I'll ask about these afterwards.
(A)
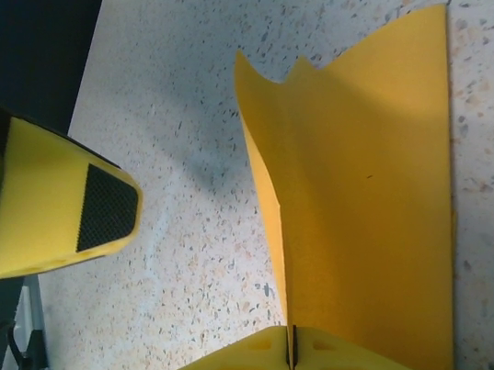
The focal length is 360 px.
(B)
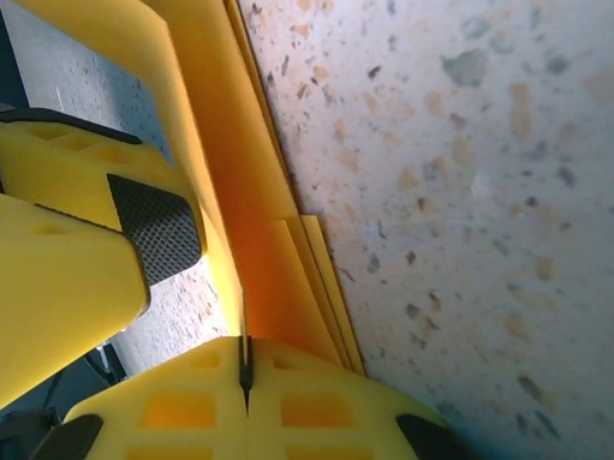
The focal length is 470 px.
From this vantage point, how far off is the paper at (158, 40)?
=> 0.091 meters
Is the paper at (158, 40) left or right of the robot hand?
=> left
